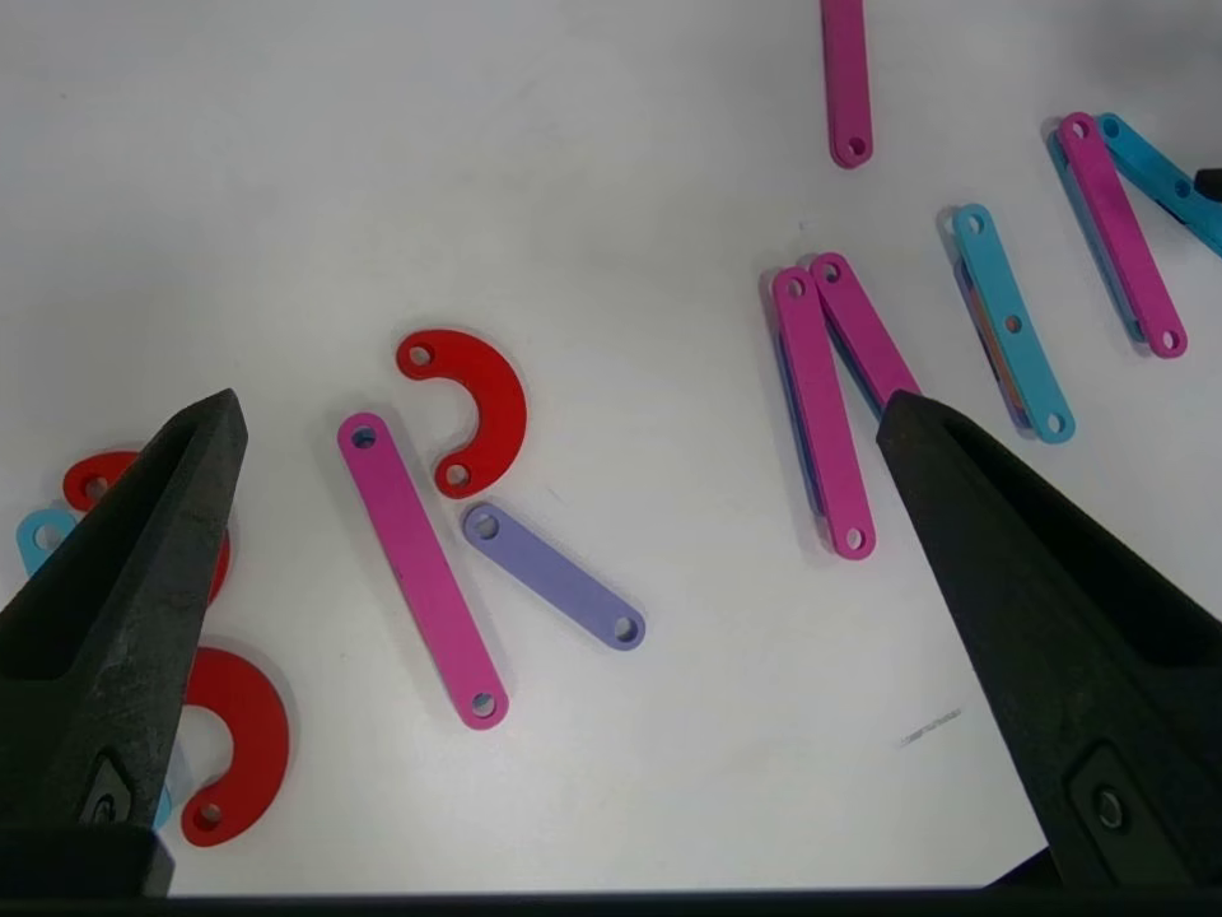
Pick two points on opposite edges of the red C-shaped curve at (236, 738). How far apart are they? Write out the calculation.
True size ~ 6.4 cm
Endpoints: (233, 837), (239, 657)
Apparent size = sqrt((239 - 233)**2 + (837 - 657)**2) = 180 px
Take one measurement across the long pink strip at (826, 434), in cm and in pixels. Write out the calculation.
True size ~ 12.9 cm
Endpoints: (787, 269), (856, 558)
Apparent size = sqrt((856 - 787)**2 + (558 - 269)**2) = 297 px
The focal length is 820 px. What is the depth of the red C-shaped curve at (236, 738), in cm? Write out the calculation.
Distance from the camera = focal length * true size / apparent size = 820 * 6.4 / 180 = 29.2 cm
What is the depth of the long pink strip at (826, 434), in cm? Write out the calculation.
Distance from the camera = focal length * true size / apparent size = 820 * 12.9 / 297 = 35.6 cm
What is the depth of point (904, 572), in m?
0.368
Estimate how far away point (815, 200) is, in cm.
37.9
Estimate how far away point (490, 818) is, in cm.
32.1
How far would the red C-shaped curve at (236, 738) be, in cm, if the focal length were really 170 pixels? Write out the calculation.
Distance from the camera = focal length * true size / apparent size = 170 * 6.4 / 180 = 6.0 cm
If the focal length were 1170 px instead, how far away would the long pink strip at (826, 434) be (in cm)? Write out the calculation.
Distance from the camera = focal length * true size / apparent size = 1170 * 12.9 / 297 = 50.8 cm
